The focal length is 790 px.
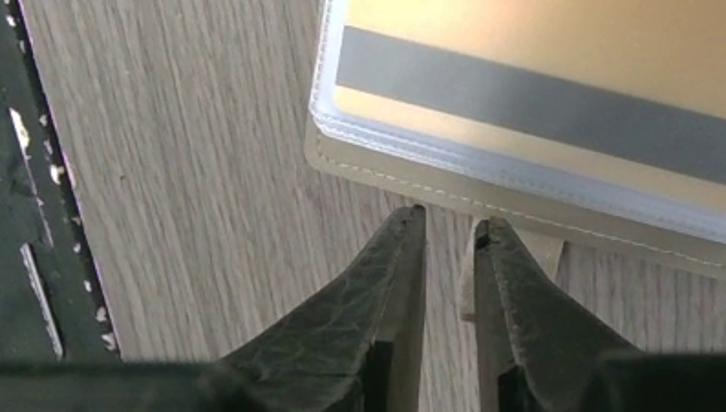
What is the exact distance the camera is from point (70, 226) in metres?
0.23

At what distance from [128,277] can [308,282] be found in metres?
0.05

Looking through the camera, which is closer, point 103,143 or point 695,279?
point 695,279

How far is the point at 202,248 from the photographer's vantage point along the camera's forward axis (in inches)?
8.48

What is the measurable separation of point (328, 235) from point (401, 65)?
0.06m

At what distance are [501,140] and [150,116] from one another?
91mm

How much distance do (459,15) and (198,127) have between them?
0.255 feet

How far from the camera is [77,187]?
8.64 inches

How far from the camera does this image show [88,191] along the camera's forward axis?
0.22 meters

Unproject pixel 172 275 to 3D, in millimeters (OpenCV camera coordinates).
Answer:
(-50, 18, 223)

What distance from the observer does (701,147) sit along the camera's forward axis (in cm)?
14.4

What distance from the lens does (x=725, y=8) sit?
0.13 metres

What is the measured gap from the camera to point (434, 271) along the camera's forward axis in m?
0.19

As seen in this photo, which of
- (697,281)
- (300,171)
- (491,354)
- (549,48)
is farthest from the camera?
(300,171)

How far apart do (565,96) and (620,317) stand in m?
0.06

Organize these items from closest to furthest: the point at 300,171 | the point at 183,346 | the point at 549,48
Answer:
1. the point at 549,48
2. the point at 300,171
3. the point at 183,346

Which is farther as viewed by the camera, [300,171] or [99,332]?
[99,332]

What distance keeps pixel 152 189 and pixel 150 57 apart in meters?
0.04

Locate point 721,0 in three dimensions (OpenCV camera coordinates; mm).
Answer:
(64, -36, 132)

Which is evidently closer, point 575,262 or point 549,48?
point 549,48

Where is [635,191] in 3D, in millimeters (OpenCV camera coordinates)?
(54, -3, 153)

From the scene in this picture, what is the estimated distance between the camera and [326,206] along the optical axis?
19.6 cm

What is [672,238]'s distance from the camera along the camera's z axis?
15.7 centimetres
